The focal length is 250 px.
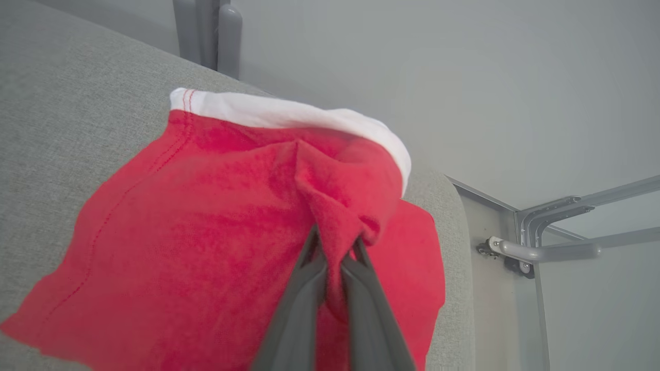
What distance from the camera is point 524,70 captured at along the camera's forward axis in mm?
452

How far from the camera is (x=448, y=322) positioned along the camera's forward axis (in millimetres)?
249

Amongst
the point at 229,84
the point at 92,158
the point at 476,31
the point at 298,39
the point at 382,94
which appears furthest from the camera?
the point at 382,94

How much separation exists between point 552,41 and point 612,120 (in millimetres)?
223

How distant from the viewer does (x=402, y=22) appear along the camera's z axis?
0.42 m

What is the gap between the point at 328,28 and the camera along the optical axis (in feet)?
1.49

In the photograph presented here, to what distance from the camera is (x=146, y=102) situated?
0.21m

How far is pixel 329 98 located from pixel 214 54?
0.869 feet

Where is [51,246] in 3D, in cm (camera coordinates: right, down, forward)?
(-17.2, 3.9, 14.8)

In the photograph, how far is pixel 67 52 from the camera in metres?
0.20

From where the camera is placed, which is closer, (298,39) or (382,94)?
(298,39)

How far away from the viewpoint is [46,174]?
0.16 m

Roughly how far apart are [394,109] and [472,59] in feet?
0.62

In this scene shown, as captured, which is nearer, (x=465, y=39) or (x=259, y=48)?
(x=465, y=39)

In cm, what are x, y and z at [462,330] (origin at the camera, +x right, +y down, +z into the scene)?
(13.4, 14.9, 25.4)

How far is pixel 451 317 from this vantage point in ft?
0.83

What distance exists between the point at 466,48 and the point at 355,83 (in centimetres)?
21.8

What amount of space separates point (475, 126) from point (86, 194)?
659mm

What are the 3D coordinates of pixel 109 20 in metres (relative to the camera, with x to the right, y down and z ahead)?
(-0.429, -0.317, 0.470)

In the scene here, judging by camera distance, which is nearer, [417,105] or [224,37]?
[224,37]

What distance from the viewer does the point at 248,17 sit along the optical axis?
1.510ft

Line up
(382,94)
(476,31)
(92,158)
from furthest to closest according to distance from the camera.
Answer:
(382,94) → (476,31) → (92,158)

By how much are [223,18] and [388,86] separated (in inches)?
13.70
